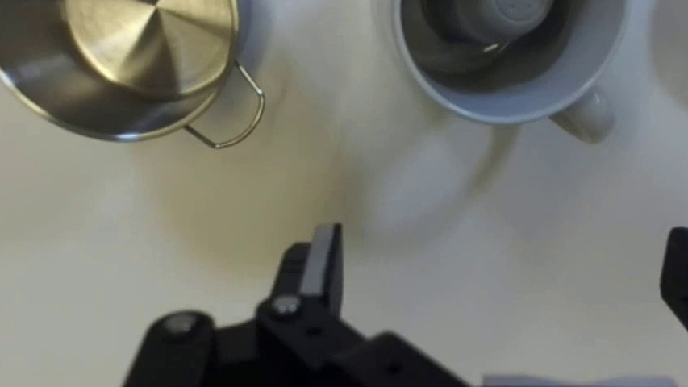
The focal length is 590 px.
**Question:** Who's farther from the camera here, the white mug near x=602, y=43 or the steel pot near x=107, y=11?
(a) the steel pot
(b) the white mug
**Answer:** a

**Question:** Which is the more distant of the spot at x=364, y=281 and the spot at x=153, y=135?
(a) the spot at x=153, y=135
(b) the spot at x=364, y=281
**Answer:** b

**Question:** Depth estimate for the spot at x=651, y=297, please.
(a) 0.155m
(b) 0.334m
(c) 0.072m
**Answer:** b

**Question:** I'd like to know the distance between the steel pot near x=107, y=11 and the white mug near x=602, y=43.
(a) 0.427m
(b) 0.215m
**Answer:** b

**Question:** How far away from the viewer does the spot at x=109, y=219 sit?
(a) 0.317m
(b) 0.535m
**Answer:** a

